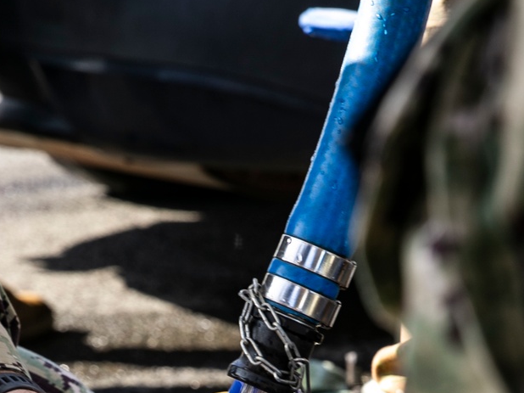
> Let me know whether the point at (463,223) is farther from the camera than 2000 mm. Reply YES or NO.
NO
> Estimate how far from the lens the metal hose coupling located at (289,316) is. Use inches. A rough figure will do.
41 in
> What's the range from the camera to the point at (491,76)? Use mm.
687 mm
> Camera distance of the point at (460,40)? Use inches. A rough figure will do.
27 in
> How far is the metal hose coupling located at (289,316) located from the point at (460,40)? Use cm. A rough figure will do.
35 cm
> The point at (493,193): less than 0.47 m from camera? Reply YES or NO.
NO
